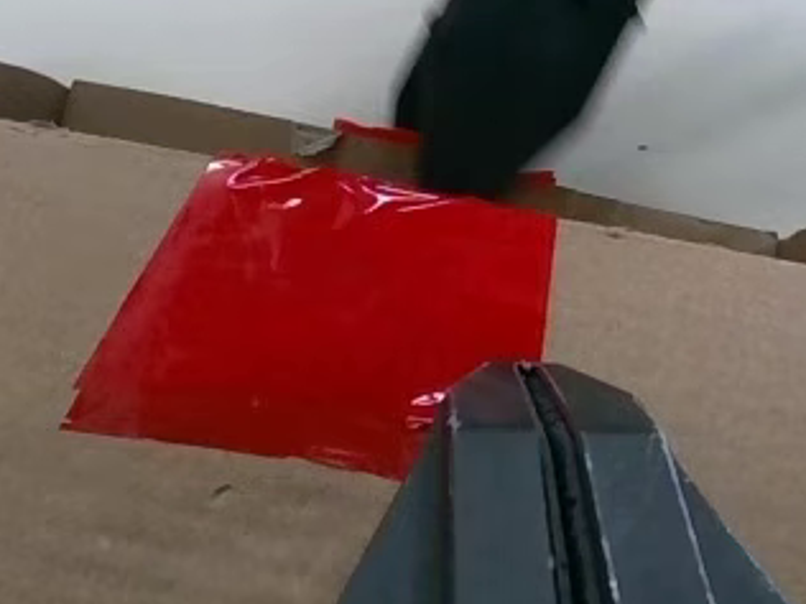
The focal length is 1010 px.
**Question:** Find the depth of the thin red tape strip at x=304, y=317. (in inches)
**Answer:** 4.5 in.

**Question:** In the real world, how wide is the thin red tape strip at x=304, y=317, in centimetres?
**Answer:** 4.7 cm.

